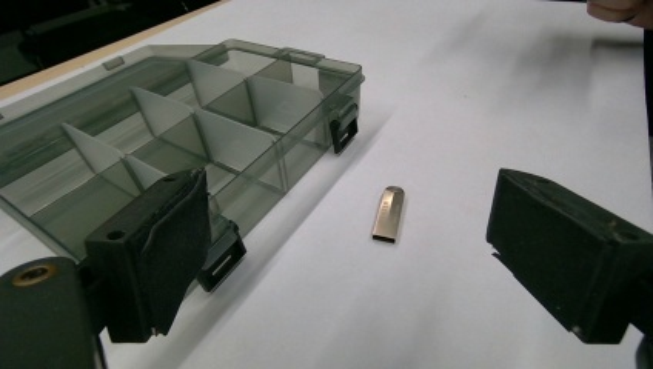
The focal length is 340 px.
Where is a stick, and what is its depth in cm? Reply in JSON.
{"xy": [385, 212], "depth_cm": 18.6}
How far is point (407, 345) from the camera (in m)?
0.139
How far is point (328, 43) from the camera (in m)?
0.370
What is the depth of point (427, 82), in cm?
29.8
